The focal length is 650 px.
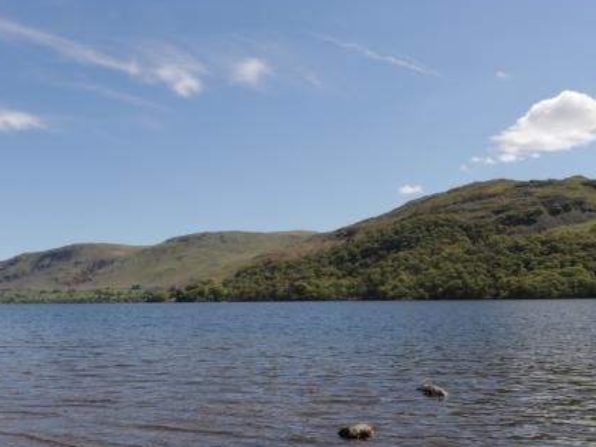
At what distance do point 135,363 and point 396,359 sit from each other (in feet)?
72.9

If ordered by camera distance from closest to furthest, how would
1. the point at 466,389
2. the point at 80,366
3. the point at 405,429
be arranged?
the point at 405,429 → the point at 466,389 → the point at 80,366

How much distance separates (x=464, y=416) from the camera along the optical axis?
3059 centimetres

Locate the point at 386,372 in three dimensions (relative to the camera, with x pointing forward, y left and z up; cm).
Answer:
(4730, -623, -1068)

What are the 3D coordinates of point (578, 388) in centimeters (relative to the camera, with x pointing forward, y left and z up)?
(3930, -1602, -950)

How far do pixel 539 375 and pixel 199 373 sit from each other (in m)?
23.3

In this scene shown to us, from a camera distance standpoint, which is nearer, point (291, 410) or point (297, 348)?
point (291, 410)

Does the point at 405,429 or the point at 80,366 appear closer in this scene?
the point at 405,429

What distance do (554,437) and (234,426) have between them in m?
12.6

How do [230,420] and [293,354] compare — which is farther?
[293,354]

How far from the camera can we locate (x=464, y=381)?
141 feet

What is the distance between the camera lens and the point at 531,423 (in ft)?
95.4

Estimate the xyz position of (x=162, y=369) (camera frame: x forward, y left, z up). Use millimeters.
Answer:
(49768, 10640, -11434)

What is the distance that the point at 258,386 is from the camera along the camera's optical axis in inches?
1569

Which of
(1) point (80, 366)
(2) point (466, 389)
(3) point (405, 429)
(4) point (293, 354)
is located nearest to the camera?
(3) point (405, 429)

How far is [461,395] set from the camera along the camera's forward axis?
3703 cm

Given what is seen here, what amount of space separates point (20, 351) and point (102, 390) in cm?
3609

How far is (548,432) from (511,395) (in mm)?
10005

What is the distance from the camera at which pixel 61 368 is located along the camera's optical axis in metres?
51.1

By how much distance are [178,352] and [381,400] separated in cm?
3460

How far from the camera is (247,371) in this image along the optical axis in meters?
48.3

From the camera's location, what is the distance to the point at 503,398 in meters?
36.2

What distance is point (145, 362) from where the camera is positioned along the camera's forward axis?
182ft
